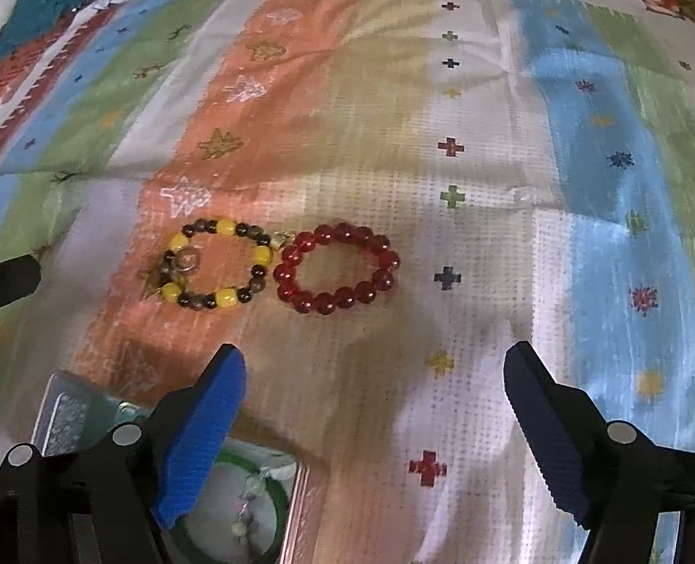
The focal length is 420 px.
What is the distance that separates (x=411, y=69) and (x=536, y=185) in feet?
0.541

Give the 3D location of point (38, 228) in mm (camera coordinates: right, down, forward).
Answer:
(-278, -41, 294)

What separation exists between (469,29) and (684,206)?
0.282 m

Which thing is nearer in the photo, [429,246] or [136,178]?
[429,246]

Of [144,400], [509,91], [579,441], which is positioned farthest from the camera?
[509,91]

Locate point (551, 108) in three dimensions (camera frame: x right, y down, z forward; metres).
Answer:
(0.177, -0.149, 0.307)

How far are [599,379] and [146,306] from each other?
291 mm

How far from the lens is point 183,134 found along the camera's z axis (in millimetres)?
330

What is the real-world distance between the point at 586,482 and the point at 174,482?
0.079 meters

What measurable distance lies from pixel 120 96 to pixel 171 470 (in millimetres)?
430

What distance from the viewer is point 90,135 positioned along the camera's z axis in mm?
342

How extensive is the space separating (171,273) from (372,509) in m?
0.196

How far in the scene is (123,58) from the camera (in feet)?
1.337

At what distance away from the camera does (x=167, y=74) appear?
1.224 ft

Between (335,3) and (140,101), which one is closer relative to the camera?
(140,101)

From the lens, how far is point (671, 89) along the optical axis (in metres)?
0.320

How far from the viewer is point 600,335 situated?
0.722 ft

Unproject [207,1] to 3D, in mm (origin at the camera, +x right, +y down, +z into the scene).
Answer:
(-202, -376, 449)

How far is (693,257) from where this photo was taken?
0.232 m

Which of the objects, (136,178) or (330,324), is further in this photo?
(136,178)

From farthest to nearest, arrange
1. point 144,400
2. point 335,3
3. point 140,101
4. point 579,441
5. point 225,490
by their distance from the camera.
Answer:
point 335,3 → point 140,101 → point 144,400 → point 225,490 → point 579,441

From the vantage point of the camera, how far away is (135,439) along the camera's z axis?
3.08 inches

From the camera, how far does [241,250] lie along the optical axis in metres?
0.276
